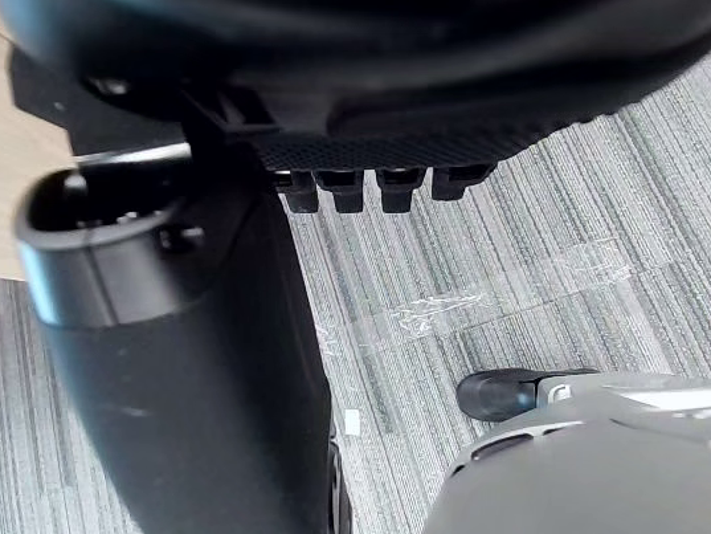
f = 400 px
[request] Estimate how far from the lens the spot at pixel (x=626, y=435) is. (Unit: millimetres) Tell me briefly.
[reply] The depth is 214 mm.
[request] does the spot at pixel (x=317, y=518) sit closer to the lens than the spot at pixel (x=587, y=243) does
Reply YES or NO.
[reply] YES.
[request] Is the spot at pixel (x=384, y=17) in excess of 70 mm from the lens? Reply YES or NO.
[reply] NO.
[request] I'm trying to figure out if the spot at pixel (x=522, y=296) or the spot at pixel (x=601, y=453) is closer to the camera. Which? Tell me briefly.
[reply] The spot at pixel (x=601, y=453), it seems.
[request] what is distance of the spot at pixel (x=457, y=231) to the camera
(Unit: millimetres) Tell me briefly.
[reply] Approximately 616 mm.
